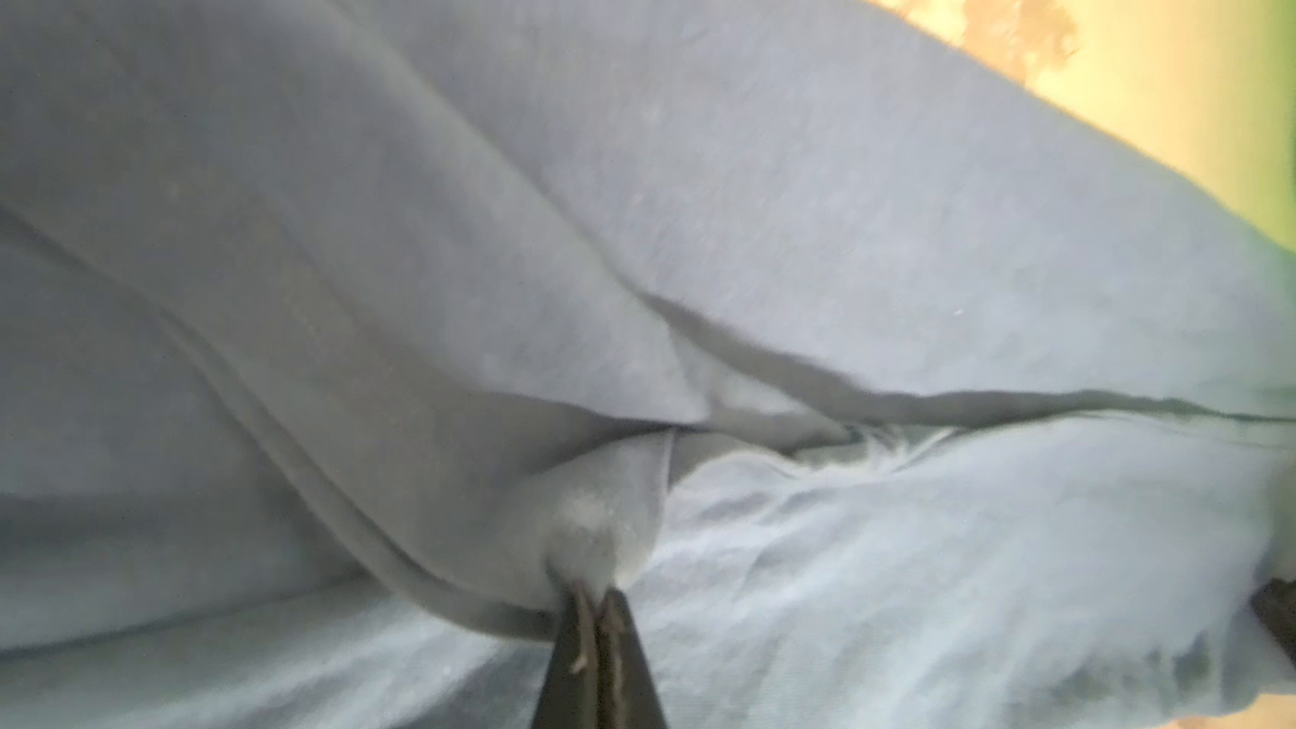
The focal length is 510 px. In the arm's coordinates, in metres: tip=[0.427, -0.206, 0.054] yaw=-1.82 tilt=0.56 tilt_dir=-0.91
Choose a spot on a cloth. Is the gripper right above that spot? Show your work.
Cloth: pixel (651, 302)
Where the gripper would land: (563, 573)
Offset right in the picture ≈ 0.024 m
Offset up in the picture ≈ 0.053 m
Picture right, in the arm's axes = (cos(yaw), sin(yaw)) = (cos(-1.82), sin(-1.82)) = (-0.247, -0.969)
Picture up, in the arm's axes = (-sin(yaw), cos(yaw)) = (0.969, -0.247)
Move = offset right * picture right + offset up * picture up = 0.024 * (-0.247, -0.969) + 0.053 * (0.969, -0.247) = (0.045, -0.036) m
New position = tip + move = (0.427, -0.206) + (0.045, -0.036) = (0.472, -0.242) m
Distance to move = sqrt(0.045^2 + (-0.036)^2) = 0.058 m
Lined up (within 0.02 m)? 0.058 >= 0.02, so no
